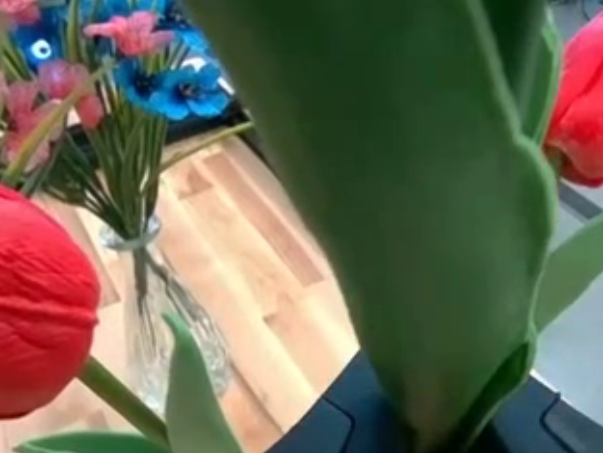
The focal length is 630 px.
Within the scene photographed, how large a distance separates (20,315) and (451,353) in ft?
0.206

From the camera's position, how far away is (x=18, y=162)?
25.3cm

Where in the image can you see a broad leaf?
[393,155]

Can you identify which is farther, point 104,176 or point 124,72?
point 104,176

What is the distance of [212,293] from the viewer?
0.528 metres

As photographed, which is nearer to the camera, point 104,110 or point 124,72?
point 124,72

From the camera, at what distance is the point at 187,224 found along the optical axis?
0.602m

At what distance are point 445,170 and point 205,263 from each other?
508mm

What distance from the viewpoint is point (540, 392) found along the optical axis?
7.4cm

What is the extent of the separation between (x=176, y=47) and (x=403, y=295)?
0.707 ft

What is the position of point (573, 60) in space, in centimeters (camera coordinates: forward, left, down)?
(14.1, -6.4, -3.9)

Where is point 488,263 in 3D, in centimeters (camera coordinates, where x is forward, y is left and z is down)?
(6.7, -2.1, 0.4)

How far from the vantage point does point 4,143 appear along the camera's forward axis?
0.885 ft

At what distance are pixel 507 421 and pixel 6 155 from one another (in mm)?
254

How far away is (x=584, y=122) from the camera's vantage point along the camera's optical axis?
13.4 cm

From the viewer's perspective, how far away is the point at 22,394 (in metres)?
0.100

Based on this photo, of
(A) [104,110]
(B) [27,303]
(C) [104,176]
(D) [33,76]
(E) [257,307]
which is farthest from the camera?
(E) [257,307]

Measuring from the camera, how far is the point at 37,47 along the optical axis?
264 mm
